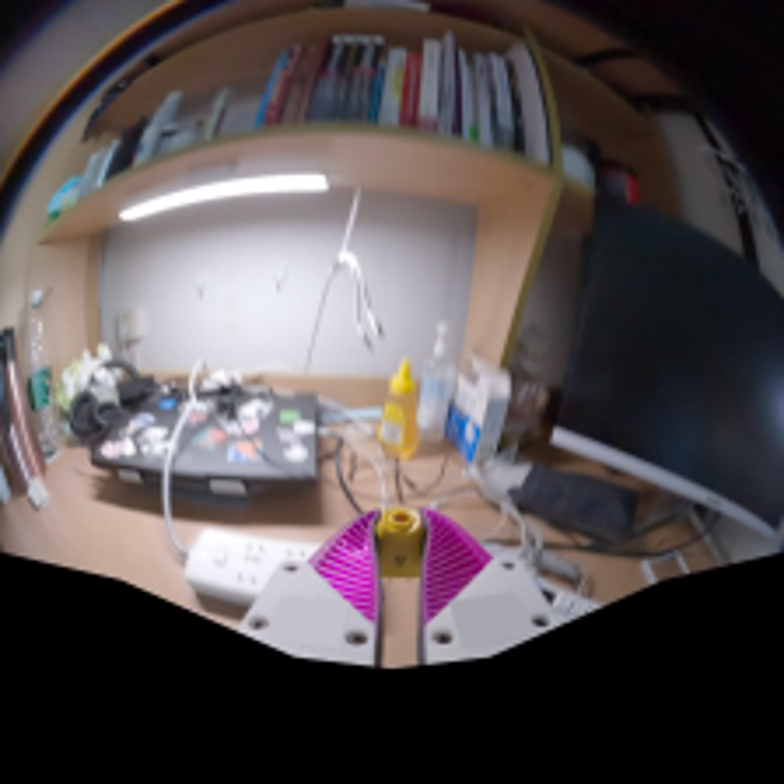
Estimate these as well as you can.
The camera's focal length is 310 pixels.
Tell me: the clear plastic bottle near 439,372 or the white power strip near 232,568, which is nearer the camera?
The white power strip
